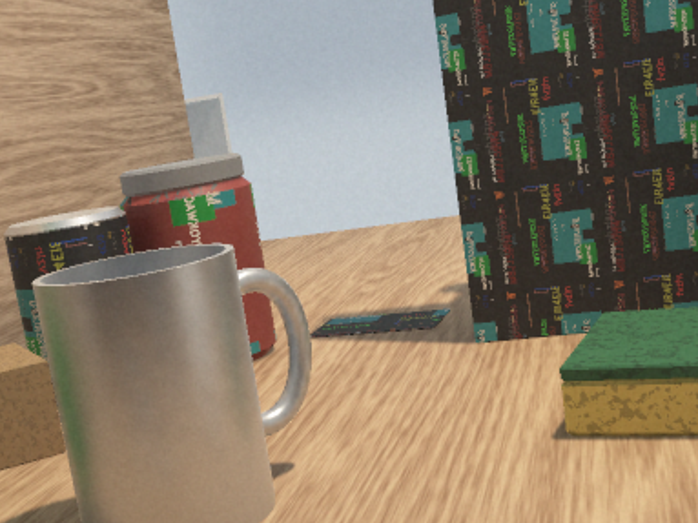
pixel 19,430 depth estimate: 51 centimetres
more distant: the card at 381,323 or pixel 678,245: The card at 381,323
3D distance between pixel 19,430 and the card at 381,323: 29 centimetres
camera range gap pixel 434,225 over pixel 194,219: 58 centimetres
